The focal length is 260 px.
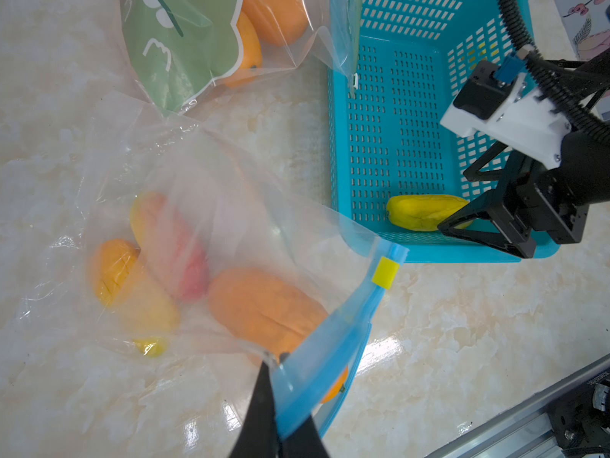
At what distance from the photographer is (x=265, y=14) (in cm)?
24.9

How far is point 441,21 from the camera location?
38.6 cm

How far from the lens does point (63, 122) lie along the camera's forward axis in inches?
10.40

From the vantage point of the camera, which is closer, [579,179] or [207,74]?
[579,179]

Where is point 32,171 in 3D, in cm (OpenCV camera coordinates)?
(-30.0, -5.9, 25.1)

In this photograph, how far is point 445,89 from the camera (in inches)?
16.52

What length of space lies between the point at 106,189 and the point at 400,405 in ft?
1.432

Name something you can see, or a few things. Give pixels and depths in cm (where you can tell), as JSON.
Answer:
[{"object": "teal perforated plastic basket", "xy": [371, 139], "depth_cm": 37.1}, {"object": "green-printed bag", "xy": [185, 51], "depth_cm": 23.0}, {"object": "clear zip-top bag", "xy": [232, 205]}]

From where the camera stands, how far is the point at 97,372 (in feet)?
0.825

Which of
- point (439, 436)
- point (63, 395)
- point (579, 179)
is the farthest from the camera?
point (439, 436)

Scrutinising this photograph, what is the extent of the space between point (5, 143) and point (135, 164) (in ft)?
0.438

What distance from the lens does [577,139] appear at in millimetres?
200

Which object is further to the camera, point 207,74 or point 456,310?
point 456,310

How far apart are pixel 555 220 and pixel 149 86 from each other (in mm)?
358

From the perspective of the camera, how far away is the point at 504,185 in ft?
0.775

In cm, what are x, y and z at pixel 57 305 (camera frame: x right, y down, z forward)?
(-26.2, 7.6, 24.6)

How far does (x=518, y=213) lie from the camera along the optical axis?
0.773 feet

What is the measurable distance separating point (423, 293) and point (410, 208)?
123 millimetres
